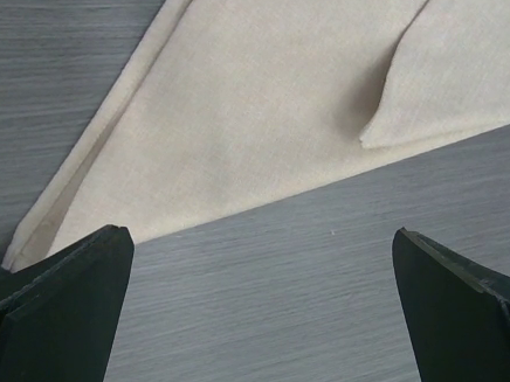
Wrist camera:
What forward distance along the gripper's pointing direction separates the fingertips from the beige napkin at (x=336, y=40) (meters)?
0.201 meters
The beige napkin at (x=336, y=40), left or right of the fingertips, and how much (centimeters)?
Right: 5.0 centimeters
